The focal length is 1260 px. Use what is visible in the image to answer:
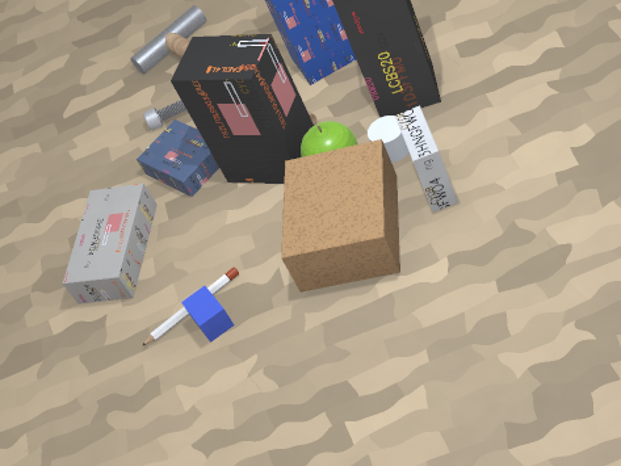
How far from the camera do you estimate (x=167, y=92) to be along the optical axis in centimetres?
161.4

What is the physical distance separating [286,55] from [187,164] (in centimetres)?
21.3

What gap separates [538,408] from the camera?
1.142 meters

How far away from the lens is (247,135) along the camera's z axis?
138.6 centimetres

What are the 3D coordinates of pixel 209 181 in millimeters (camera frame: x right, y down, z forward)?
(-118, -60, 1481)

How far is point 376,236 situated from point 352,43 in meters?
0.234

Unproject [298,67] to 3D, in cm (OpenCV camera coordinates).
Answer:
(-1.4, -20.1, 154.9)

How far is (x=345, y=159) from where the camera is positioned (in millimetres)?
1342

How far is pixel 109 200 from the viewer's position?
145.7 cm

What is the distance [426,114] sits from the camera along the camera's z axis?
143.3cm

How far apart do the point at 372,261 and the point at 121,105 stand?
0.498 metres

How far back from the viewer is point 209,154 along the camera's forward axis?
1470 millimetres

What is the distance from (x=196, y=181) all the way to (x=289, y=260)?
232 millimetres

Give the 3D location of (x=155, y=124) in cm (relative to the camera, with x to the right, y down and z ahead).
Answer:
(-19.0, -13.4, 156.0)

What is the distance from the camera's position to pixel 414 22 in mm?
1364

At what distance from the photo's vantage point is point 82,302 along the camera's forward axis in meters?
1.420
